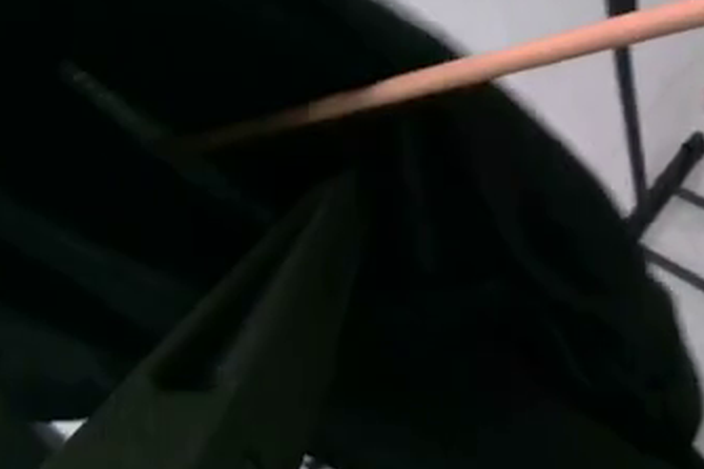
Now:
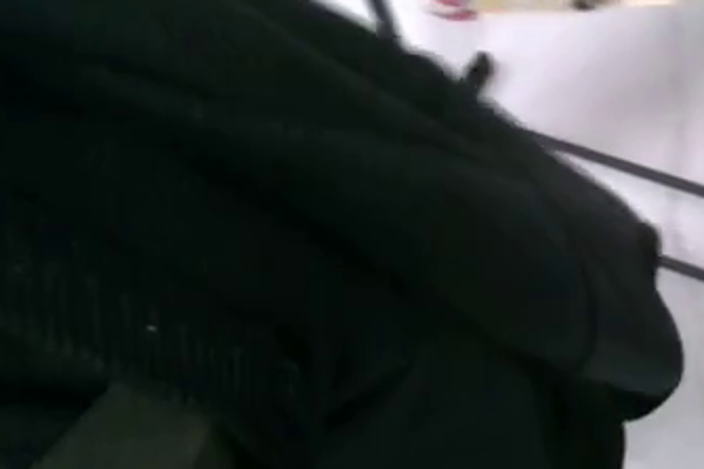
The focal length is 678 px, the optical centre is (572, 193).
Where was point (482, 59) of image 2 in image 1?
[697, 138]
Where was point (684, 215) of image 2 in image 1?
out of view
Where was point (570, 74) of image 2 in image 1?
out of view
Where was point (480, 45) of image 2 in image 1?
[696, 125]
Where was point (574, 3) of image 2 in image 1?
out of view
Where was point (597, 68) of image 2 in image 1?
out of view
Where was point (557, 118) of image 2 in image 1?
out of view
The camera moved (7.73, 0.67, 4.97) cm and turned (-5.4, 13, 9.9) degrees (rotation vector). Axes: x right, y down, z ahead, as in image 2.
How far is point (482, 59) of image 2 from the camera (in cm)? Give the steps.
Same point in image 1: (697, 138)
Lens distortion: small
Corrected for the turn = (697, 138) rotated by (5.4, -13, -9.9) degrees = (526, 67)
Shift in x = 526 - 482 = 44 px
Pixels from centre = 526 - 572 = -46 px
Depth = (focal length * move right - pixels from centre * move ahead) / shift = (678 * 7.73 - (-46) * 4.97) / 44 = (5240.94 - (-228.62)) / 44 = 5469.56 / 44 = 124.3 cm
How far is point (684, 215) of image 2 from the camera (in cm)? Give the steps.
Same point in image 1: out of view, so can't triangulate
Estimated depth: about 109.8 cm
